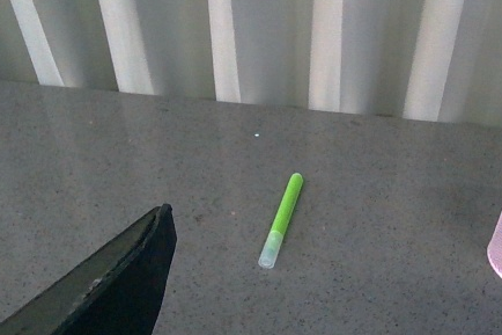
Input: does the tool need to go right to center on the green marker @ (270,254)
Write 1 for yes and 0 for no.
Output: 0
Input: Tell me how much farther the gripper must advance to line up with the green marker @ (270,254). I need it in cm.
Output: roughly 24.5 centimetres
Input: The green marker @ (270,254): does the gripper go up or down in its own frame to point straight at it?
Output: down
